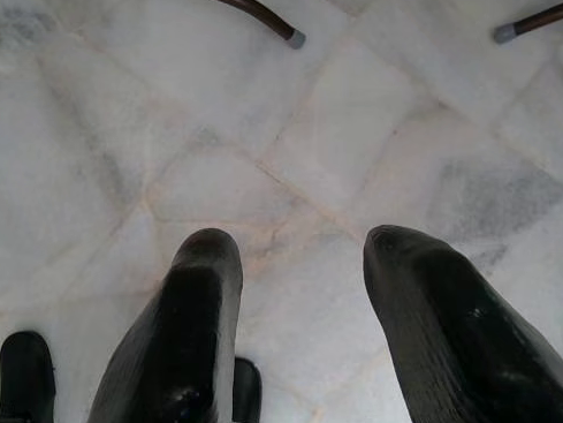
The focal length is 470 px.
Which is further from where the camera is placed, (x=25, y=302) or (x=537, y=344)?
(x=25, y=302)

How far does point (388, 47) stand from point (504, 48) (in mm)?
192

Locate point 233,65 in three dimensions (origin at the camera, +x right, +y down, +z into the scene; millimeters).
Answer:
(-78, -237, 752)

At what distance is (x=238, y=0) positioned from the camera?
0.67 metres

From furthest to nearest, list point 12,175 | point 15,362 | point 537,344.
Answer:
point 12,175, point 15,362, point 537,344

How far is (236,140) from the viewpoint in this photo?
725mm

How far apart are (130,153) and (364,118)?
0.37m

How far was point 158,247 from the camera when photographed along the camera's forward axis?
68.6cm

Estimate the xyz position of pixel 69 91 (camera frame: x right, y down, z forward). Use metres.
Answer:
(-0.343, -0.194, 0.737)

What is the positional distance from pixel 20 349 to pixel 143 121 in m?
0.38

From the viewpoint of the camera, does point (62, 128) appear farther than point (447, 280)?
Yes

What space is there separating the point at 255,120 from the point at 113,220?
10.52 inches

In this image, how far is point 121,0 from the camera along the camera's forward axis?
776 millimetres

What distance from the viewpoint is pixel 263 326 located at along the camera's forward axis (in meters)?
0.67

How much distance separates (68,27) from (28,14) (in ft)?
0.25

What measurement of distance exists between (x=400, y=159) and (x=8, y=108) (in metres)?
0.63

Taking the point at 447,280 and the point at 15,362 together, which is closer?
the point at 447,280

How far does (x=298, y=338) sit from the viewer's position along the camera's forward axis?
0.67 m

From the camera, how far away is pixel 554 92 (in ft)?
2.51

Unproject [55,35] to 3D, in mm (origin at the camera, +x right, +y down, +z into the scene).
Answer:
(-378, -296, 760)

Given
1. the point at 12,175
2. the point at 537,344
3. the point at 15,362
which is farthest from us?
the point at 12,175

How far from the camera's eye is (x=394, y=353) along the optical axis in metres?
0.09

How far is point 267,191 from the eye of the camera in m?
0.71
